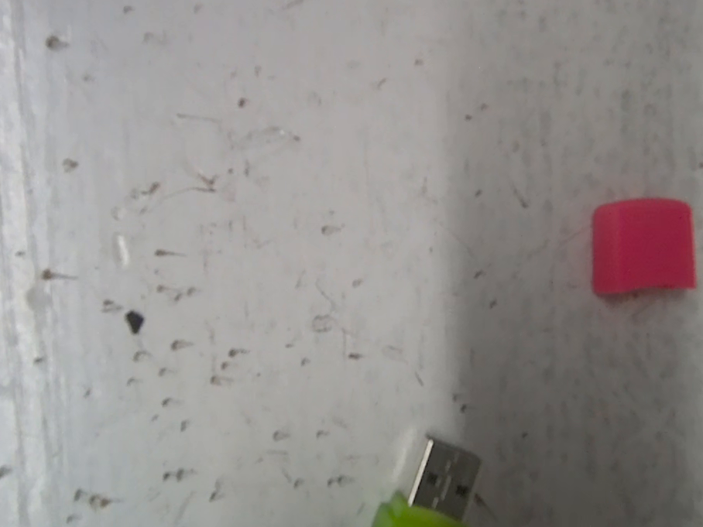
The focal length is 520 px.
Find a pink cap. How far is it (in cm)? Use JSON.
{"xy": [642, 229], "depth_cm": 10.4}
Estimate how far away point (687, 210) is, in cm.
10.6
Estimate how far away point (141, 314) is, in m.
0.09
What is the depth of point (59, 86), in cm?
8.9
